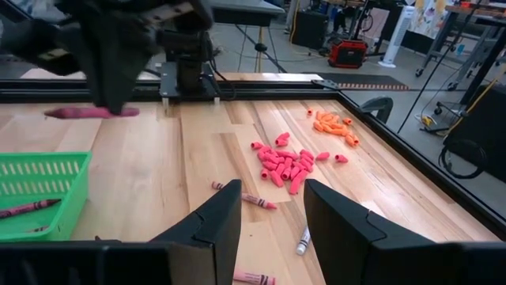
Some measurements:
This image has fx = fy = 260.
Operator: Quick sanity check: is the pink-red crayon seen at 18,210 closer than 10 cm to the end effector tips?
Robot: No
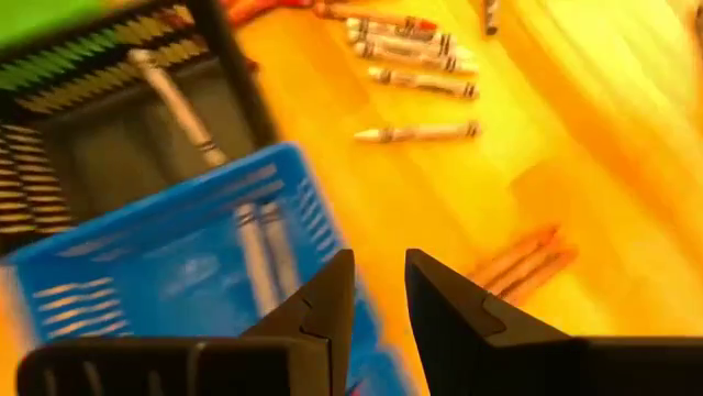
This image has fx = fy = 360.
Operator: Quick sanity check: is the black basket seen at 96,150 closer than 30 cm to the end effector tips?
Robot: Yes
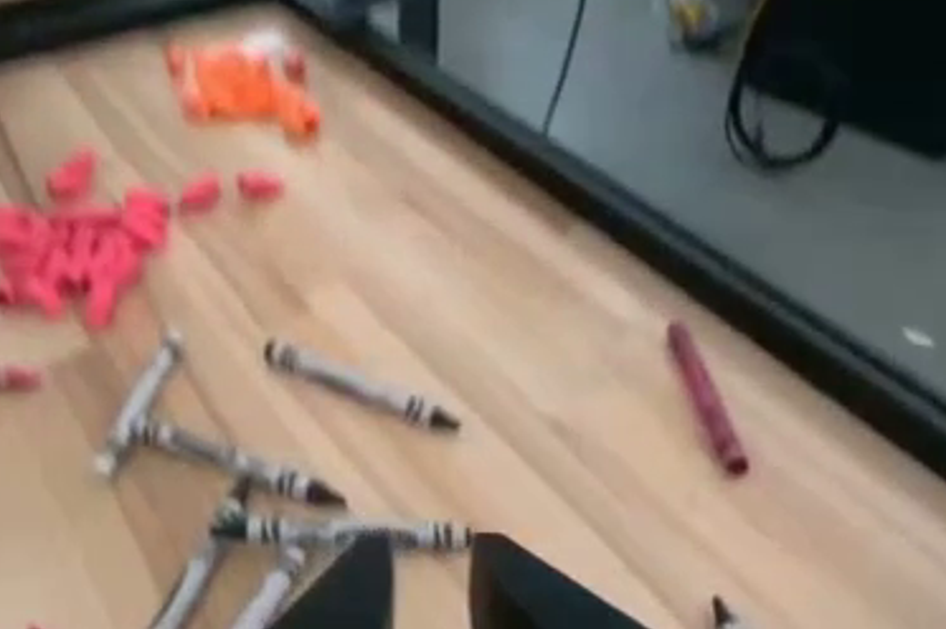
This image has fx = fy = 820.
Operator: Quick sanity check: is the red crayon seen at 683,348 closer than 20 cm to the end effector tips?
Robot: No
